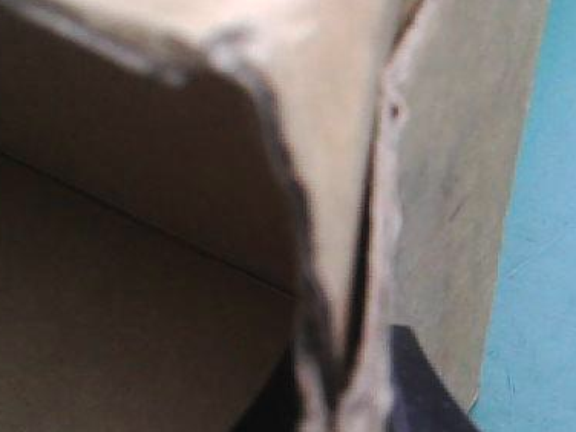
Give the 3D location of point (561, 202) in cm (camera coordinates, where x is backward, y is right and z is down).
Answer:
(-28.2, 10.4, -0.5)

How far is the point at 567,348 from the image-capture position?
9.81 inches

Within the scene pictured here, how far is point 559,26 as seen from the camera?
1.101 ft

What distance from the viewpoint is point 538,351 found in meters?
0.250

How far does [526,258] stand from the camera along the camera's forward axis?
0.271 m

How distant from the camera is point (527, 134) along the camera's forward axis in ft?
0.993

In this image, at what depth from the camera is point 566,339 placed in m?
0.251

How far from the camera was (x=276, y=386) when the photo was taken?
9.8cm

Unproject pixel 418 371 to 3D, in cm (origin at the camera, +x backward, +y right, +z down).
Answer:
(-10.2, 1.8, 2.1)

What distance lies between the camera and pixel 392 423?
3.52 inches

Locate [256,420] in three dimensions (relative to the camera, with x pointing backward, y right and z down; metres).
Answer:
(-0.090, -0.004, 0.024)

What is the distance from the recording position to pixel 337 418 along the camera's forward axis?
9.3 centimetres
